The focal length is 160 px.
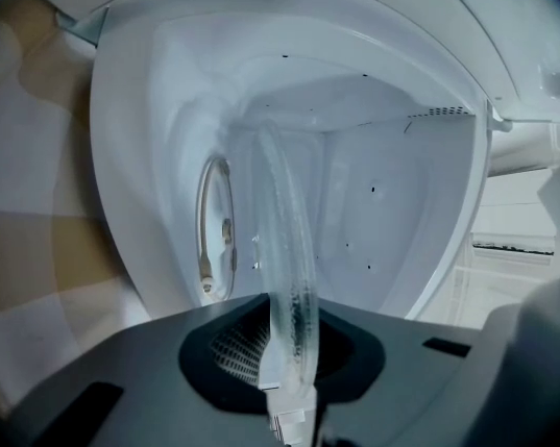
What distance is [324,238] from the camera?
334 millimetres

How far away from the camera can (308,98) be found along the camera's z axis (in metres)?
0.15

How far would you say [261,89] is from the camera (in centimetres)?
12.9

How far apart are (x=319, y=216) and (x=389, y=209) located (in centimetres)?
17.6

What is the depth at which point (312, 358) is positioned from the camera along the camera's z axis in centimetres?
7.3

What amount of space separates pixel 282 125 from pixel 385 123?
16.2cm

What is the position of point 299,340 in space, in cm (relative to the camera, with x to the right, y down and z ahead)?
(1.1, 6.8, 7.9)

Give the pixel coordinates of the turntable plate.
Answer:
[288,261]

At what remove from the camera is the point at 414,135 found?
0.11 metres

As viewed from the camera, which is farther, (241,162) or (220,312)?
(241,162)

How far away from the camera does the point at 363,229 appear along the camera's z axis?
0.23m

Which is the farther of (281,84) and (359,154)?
(359,154)

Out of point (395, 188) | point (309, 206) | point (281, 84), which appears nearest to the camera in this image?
point (281, 84)

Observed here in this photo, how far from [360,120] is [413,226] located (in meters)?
0.14

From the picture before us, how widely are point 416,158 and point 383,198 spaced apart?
72 millimetres

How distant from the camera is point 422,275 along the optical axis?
0.351ft

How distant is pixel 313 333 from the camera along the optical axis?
7.6 cm

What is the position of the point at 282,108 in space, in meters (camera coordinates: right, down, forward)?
(0.003, -0.156, 0.186)
